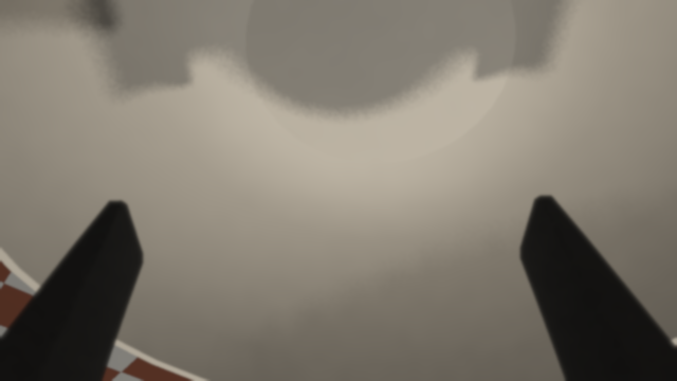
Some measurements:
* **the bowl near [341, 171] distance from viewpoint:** 19.2 cm
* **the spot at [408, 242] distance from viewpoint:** 19.6 cm
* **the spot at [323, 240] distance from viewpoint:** 19.7 cm
